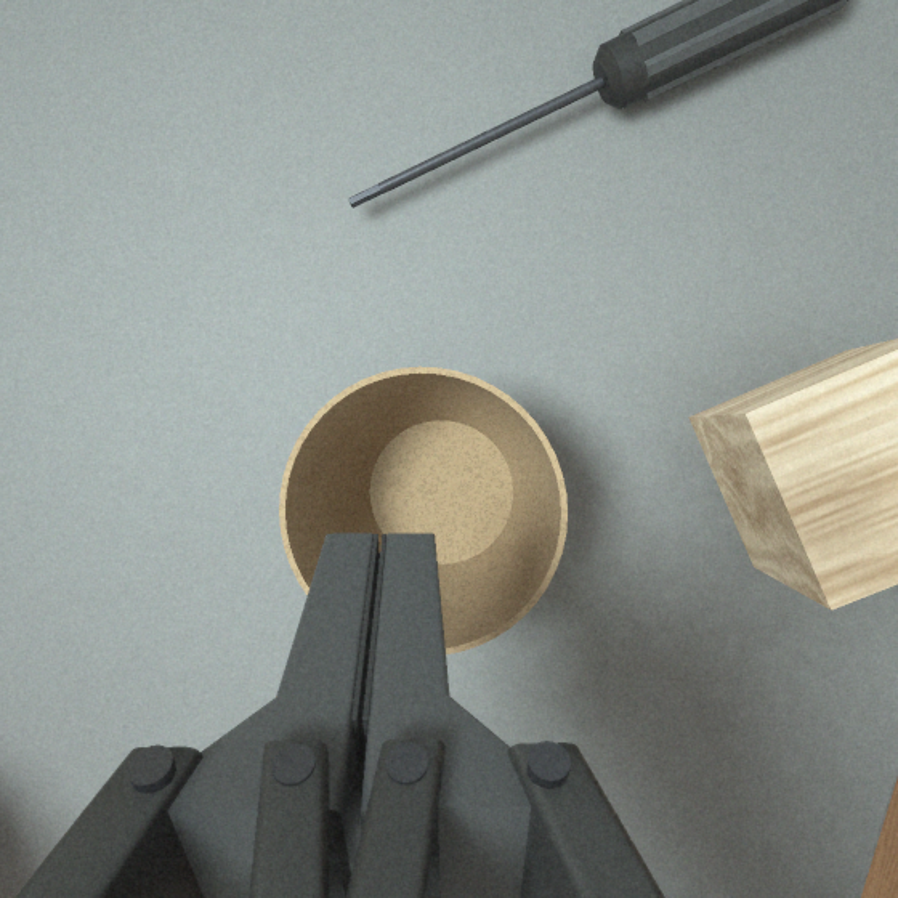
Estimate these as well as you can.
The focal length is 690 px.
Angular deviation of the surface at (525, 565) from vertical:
11°
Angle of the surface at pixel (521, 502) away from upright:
20°
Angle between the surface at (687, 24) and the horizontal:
8°
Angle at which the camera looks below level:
85°
